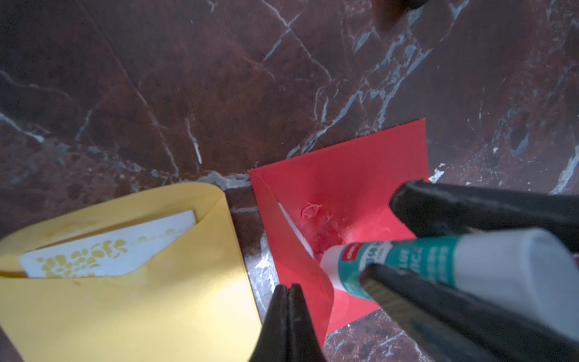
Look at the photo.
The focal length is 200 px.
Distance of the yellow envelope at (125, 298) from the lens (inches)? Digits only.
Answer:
4.0
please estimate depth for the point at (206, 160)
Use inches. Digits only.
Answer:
4.0
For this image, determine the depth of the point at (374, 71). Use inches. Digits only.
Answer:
4.5
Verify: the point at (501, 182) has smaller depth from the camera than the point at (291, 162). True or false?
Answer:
false
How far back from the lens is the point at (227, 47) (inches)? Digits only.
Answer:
3.8
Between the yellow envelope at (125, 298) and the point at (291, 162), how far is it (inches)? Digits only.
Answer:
4.1
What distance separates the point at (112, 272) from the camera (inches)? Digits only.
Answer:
3.8
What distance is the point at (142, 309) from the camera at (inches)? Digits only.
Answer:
4.1
